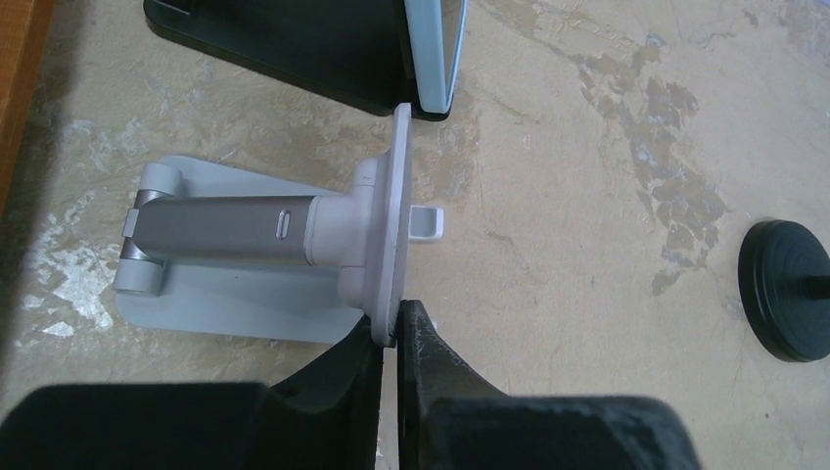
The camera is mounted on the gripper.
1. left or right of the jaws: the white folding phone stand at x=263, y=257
left
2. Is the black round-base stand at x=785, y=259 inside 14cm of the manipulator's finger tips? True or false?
False.
